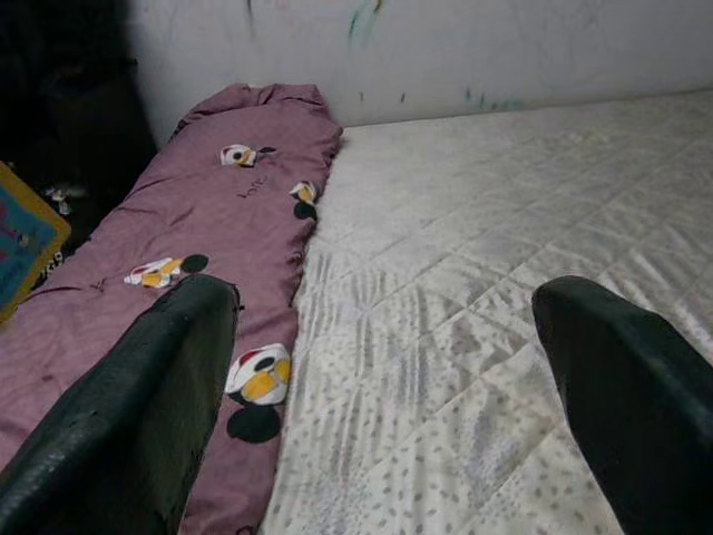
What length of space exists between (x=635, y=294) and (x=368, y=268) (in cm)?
37.3

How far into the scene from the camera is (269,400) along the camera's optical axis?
1.646 ft

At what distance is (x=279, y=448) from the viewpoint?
47.0cm

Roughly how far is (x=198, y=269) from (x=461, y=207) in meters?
0.481

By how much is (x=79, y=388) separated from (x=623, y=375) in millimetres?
81

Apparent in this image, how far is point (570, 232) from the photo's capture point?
734 millimetres

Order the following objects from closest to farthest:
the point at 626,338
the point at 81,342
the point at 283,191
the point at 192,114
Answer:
the point at 626,338, the point at 81,342, the point at 283,191, the point at 192,114

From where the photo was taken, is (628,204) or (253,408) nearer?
(253,408)

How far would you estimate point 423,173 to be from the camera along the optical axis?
3.287ft

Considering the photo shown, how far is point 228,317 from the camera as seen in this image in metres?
0.094

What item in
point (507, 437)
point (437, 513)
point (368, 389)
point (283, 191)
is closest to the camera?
point (437, 513)

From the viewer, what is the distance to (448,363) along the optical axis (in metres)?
0.536

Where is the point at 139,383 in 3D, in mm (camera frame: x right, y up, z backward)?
(-29, -16, -61)

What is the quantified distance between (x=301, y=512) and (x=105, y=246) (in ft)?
2.229

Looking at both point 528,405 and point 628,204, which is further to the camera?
point 628,204

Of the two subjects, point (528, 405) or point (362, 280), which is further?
point (362, 280)

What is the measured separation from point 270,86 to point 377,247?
76.4 centimetres

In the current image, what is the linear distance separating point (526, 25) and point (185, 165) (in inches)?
37.55

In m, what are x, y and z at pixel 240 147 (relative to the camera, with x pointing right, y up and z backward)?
(-0.295, 0.294, -1.147)

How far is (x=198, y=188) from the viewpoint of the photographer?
1.009m

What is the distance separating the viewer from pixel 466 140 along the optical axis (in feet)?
3.713

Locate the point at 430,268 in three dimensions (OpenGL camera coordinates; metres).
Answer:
(0.115, -0.007, -0.702)

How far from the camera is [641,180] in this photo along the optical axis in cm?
85.2
